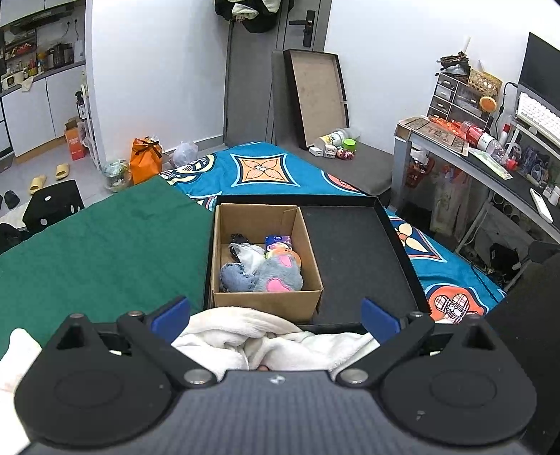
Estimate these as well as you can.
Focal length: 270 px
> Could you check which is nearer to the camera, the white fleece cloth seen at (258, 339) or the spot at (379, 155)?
the white fleece cloth seen at (258, 339)
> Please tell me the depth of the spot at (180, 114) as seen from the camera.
around 1.488 metres
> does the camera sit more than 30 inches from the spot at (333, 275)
no
